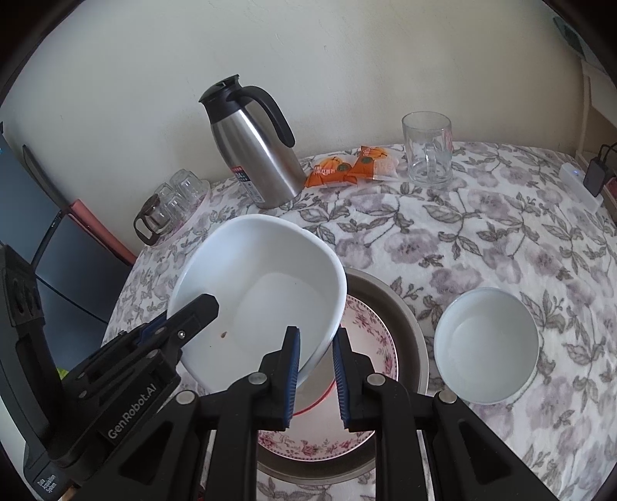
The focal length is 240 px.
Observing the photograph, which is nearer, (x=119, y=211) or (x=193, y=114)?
(x=193, y=114)

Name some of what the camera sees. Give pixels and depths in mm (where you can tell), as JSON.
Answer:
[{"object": "clear glass mug", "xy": [428, 150]}, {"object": "smaller white bowl", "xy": [486, 351], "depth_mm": 194}, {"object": "round grey metal tray", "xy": [409, 328], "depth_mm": 202}]

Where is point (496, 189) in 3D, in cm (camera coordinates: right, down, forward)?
(31.5, -14.2, 29.9)

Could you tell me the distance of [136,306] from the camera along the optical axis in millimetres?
487

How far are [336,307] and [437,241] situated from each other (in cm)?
25.3

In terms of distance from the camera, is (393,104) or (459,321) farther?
(393,104)

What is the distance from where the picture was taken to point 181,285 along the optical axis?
0.145 metres

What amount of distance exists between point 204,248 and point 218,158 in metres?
0.605

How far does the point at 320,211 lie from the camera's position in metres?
0.398

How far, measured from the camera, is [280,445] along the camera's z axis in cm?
18.8

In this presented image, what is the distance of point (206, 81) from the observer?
0.400 metres

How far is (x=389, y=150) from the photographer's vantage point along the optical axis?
1.279ft

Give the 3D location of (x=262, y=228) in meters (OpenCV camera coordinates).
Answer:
(-0.033, -0.029, 0.152)

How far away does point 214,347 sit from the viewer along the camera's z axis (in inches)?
6.12

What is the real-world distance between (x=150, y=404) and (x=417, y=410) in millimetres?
100

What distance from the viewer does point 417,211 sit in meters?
0.329

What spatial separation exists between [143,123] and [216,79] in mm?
331

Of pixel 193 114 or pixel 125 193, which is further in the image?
pixel 125 193
